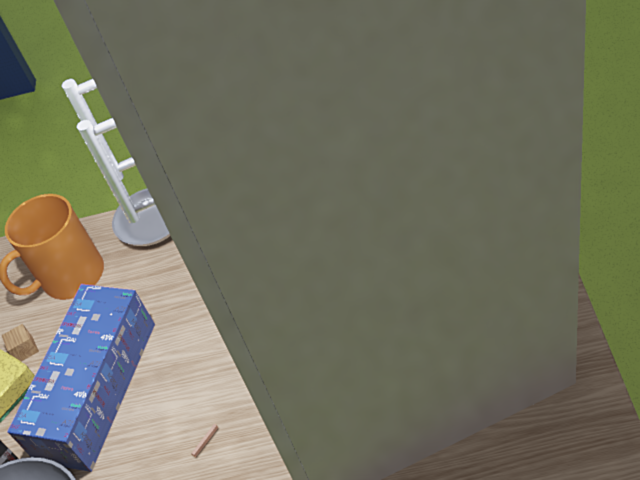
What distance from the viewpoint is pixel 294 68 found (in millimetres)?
545

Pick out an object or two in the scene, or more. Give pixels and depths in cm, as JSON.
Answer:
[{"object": "mug", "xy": [54, 255], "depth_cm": 111.9}]

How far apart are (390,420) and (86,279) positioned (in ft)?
1.604

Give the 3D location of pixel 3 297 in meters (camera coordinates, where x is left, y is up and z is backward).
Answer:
(0.414, -0.075, -1.206)

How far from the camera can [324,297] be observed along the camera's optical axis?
2.306 feet

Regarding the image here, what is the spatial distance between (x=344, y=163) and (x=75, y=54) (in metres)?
2.162

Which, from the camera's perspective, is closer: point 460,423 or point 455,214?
point 455,214

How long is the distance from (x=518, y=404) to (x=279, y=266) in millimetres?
400

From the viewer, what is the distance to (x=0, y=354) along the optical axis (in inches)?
43.30

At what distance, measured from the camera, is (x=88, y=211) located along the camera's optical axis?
2.182 metres

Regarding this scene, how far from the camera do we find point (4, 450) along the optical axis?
3.318 ft

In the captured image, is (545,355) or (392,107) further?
(545,355)

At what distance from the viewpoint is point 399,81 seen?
58.5 centimetres

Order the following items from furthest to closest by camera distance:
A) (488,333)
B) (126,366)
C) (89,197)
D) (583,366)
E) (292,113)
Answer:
(89,197) > (126,366) > (583,366) > (488,333) > (292,113)

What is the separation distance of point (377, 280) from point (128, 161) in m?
0.280

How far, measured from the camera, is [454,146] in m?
0.646

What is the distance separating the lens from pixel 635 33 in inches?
86.72

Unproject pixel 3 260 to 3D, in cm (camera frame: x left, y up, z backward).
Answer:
(38.4, -2.5, -111.7)
